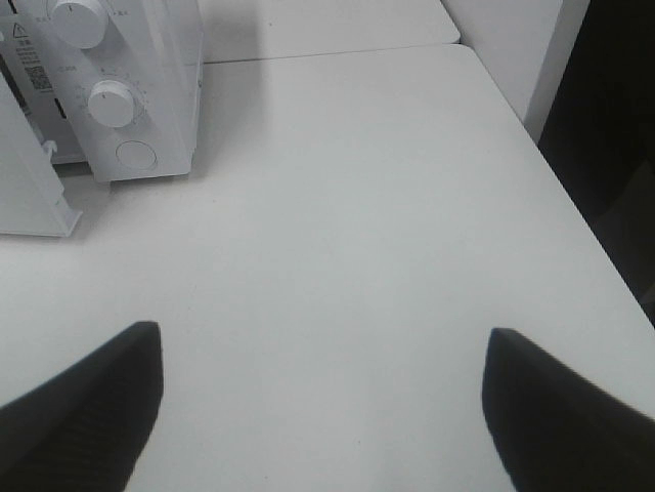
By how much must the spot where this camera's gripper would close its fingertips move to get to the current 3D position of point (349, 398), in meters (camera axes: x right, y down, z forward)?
(0.015, 0.090, 0.242)

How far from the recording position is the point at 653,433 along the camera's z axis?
7.8 cm

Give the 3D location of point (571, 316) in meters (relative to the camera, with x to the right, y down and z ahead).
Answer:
(0.189, 0.069, 0.400)

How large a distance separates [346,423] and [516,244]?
217mm

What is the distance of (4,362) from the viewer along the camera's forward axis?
394 mm

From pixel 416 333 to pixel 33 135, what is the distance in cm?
34.5

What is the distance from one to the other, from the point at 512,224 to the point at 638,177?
0.537ft

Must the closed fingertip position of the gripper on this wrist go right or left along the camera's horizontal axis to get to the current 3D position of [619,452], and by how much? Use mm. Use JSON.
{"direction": "right", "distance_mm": 40}

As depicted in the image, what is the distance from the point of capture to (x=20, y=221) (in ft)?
1.493

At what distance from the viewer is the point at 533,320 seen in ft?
1.308

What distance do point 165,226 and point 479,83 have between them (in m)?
0.399

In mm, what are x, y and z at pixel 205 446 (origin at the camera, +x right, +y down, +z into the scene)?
(-82, 147, 345)

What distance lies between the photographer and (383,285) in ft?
1.399

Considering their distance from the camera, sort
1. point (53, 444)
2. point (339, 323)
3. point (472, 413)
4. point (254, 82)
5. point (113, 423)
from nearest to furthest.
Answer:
point (53, 444) → point (113, 423) → point (472, 413) → point (339, 323) → point (254, 82)

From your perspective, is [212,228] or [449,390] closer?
[449,390]

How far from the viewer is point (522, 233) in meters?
0.458

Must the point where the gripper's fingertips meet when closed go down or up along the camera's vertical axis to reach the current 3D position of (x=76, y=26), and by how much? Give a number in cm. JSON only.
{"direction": "up", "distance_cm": 17.8}

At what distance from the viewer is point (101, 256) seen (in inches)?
18.11

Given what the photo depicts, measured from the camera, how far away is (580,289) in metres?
0.416

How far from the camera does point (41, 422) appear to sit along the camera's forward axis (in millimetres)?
73

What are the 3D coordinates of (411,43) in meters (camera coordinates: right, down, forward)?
(0.112, -0.244, 0.687)

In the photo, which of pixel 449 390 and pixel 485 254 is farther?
pixel 485 254

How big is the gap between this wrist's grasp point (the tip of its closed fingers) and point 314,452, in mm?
248

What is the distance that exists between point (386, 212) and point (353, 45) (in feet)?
1.018

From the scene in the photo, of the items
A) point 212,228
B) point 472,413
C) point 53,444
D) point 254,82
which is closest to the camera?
point 53,444

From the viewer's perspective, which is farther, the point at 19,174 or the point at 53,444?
the point at 19,174

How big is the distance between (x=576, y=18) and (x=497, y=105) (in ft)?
0.369
